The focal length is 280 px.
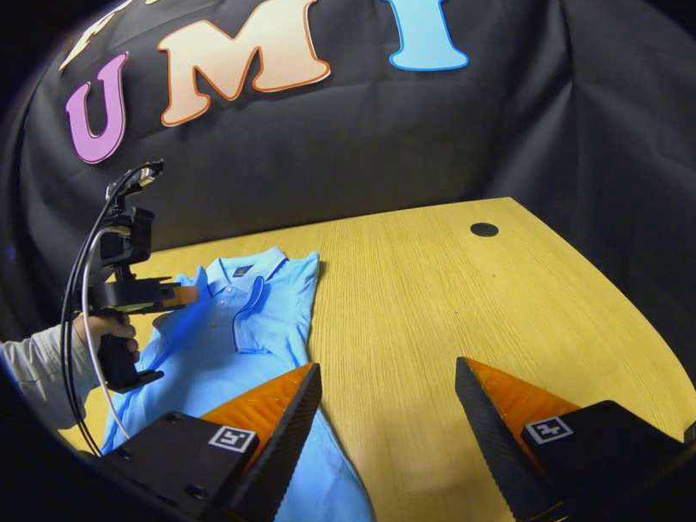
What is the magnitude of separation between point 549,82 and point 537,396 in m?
0.750

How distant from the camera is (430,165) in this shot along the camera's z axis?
0.512 meters

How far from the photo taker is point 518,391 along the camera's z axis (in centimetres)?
8.9

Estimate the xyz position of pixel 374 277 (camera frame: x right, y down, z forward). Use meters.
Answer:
(0.039, 0.028, 0.401)

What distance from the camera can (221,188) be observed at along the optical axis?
0.529 metres

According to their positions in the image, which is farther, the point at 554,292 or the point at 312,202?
the point at 312,202

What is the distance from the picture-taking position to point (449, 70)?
38.0 cm

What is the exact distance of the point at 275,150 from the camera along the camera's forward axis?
0.483m

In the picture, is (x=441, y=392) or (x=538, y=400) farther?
(x=441, y=392)

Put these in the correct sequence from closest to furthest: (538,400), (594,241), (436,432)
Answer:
(538,400) < (436,432) < (594,241)

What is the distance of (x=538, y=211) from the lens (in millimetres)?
576

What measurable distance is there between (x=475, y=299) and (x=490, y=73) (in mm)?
518

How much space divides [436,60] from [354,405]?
0.630 metres

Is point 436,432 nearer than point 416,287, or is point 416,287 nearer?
point 436,432

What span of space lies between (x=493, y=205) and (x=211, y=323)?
588mm

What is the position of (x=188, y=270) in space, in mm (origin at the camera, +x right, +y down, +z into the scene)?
(-352, 27, 526)

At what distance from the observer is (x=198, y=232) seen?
601 millimetres

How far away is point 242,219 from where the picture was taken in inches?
22.94

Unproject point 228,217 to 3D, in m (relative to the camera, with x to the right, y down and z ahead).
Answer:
(-0.277, -0.109, 0.577)

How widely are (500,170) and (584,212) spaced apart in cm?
36.2

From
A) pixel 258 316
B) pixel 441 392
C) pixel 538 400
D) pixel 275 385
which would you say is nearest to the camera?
pixel 538 400

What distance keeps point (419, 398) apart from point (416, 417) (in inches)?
0.89

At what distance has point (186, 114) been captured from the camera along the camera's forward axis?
0.405 metres
